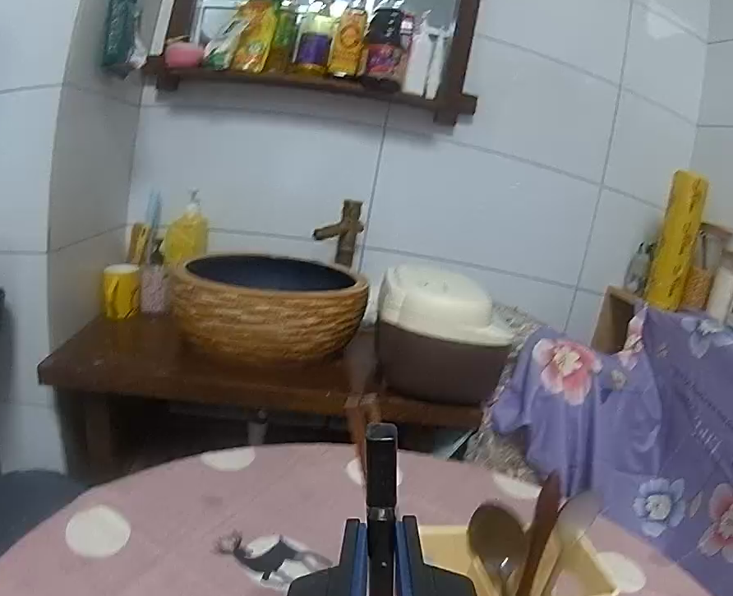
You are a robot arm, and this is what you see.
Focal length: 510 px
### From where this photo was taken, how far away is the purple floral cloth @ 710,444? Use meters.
0.79 m

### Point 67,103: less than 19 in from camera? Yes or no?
No

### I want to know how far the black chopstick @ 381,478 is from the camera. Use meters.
0.11 m

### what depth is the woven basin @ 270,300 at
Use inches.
31 in

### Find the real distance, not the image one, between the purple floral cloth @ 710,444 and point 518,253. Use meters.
0.68 m

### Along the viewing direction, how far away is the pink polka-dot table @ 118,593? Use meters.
0.33 m

